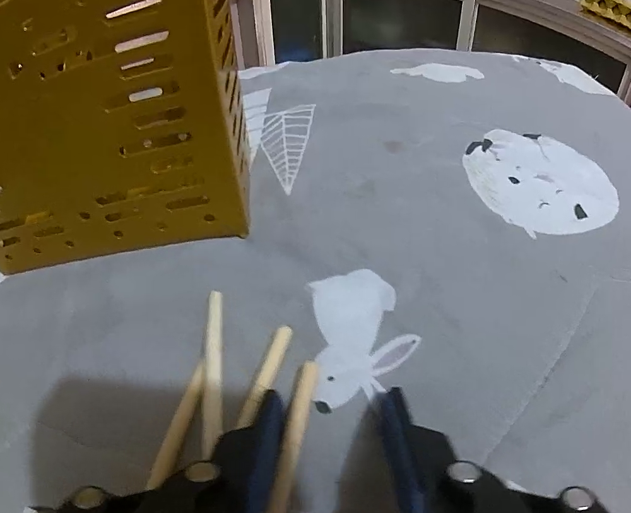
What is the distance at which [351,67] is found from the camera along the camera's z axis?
0.924ft

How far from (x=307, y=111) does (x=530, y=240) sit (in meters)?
0.15

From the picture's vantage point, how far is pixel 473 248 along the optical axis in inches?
6.36

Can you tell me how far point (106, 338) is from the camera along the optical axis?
5.49 inches

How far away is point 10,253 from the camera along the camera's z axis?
0.16m

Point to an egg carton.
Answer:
(623, 12)

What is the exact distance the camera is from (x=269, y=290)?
15.2cm

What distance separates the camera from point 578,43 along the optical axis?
749 mm

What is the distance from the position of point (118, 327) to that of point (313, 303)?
8.1cm

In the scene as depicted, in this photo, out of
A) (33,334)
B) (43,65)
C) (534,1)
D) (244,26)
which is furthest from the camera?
(244,26)

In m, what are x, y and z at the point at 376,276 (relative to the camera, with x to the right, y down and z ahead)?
(0.024, 0.008, 0.154)

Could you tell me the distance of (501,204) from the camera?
0.592ft

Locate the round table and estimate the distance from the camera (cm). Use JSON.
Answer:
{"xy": [518, 262], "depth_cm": 15.6}

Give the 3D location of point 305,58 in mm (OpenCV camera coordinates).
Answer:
(-42, -745, 1326)

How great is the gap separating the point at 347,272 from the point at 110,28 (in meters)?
0.13

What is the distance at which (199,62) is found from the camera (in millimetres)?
115

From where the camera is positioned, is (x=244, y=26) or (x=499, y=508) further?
(x=244, y=26)

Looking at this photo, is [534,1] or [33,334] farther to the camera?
[534,1]
